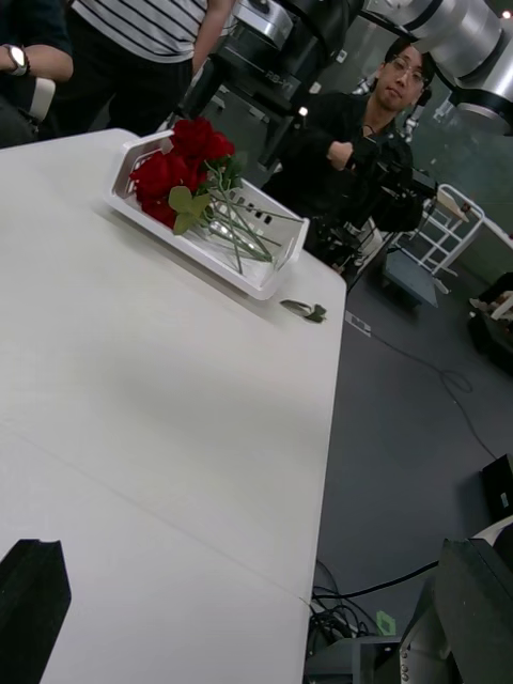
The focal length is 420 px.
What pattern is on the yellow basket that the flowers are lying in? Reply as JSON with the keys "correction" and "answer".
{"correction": "The basket is white, not yellow.", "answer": "It has rows of slots or holes in its sides."}

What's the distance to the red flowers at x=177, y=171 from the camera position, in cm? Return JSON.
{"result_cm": 74}

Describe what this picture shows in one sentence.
A white table holds a white plastic basket of red flowers with green stems, while several people and robotic equipment are around it in a room with a grey floor.

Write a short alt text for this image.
Red flowers in a white basket on a white table, with people and robotic equipment behind.

